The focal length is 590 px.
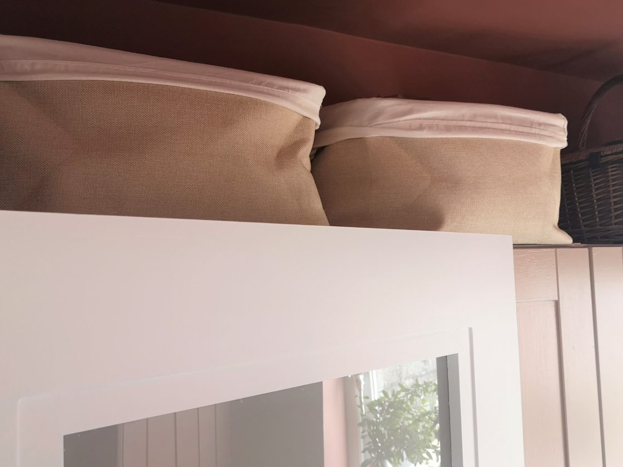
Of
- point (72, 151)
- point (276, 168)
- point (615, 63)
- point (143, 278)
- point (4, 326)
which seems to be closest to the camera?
point (4, 326)

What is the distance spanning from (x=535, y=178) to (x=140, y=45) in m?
0.59

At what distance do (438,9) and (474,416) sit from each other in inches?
25.1

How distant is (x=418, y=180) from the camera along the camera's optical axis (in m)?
0.74

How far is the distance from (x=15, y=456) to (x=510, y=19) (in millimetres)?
971

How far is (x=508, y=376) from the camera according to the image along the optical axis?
698 millimetres

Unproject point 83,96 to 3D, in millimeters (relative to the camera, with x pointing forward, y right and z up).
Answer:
(533, -202, 122)

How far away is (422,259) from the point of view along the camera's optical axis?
596 millimetres

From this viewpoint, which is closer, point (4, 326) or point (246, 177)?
point (4, 326)

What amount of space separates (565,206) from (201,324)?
2.79 ft

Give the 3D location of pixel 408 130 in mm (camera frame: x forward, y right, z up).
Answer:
(742, 123, 130)

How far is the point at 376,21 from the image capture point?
982 millimetres

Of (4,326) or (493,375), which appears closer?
(4,326)

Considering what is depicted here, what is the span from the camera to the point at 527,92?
50.2 inches

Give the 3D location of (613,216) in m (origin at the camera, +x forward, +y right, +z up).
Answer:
(0.96, 0.51, 0.03)

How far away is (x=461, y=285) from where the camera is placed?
0.64 m

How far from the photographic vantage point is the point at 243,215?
582mm

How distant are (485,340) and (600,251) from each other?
1.07 feet

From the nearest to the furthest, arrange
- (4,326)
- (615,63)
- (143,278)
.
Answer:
(4,326) → (143,278) → (615,63)

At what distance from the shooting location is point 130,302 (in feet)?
1.21

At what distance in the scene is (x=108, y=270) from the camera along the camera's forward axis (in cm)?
36

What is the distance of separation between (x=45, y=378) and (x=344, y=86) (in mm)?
802
